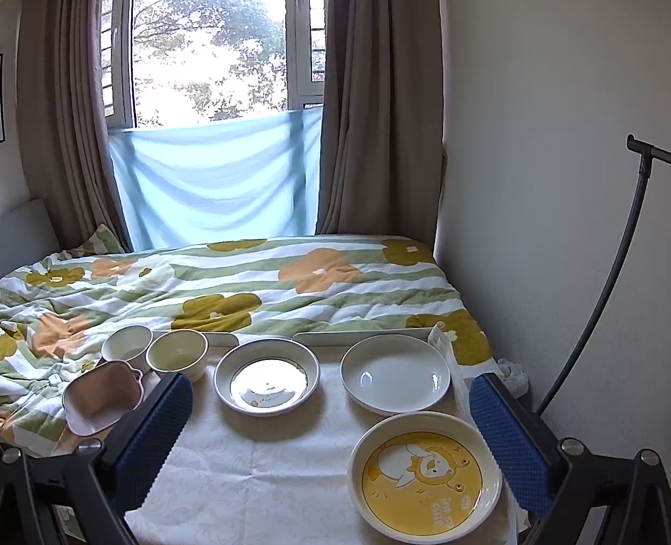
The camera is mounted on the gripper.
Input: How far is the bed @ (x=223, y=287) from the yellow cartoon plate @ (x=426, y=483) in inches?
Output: 37.0 inches
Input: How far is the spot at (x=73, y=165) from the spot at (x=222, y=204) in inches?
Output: 34.3 inches
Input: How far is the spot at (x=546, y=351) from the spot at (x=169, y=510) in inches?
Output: 34.8 inches
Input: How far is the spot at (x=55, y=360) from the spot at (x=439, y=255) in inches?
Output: 63.7 inches
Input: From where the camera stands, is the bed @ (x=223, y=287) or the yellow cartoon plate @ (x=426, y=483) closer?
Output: the yellow cartoon plate
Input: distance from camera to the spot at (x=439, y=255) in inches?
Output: 58.7 inches
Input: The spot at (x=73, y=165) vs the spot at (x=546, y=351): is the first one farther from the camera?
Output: yes
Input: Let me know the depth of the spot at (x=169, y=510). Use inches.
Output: 11.3 inches
